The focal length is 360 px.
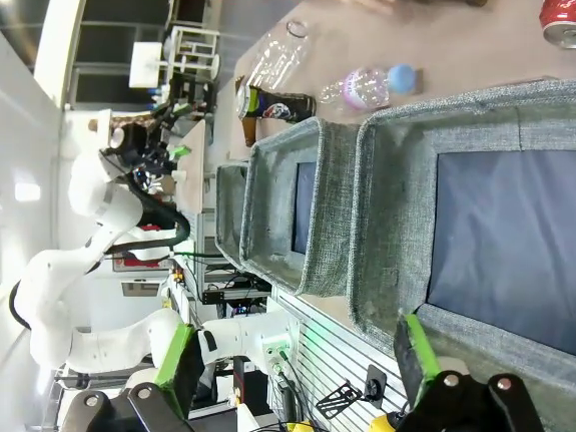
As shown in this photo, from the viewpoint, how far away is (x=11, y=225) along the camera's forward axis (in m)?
3.121

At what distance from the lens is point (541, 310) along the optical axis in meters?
0.247

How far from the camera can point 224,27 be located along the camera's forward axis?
4.446 m

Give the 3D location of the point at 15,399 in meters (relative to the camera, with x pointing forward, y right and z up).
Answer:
(2.596, -2.766, -1.817)

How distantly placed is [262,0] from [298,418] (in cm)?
356.7

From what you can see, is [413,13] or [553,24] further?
[413,13]

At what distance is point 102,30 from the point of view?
4800 mm

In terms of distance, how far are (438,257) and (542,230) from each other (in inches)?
4.97

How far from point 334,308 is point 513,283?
32.8 centimetres

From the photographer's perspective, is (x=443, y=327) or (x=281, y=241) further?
(x=281, y=241)

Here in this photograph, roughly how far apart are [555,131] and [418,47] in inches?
8.56

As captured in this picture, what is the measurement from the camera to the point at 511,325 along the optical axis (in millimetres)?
273

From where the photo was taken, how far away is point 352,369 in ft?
2.428

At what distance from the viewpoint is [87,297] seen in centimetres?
509.8

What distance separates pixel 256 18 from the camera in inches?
131.52

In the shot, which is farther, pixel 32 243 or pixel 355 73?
pixel 32 243

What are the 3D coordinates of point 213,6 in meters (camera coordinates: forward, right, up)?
(4.721, -1.091, 3.117)

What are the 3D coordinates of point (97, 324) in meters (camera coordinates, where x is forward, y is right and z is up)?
(5.243, -3.139, -1.754)

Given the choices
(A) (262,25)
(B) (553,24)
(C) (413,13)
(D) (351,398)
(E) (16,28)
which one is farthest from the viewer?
(E) (16,28)

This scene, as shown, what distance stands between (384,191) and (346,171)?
2.96 inches

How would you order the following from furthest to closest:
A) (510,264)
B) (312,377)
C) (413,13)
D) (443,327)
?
(312,377) → (413,13) → (443,327) → (510,264)

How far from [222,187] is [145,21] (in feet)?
18.001

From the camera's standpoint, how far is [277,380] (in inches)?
38.74
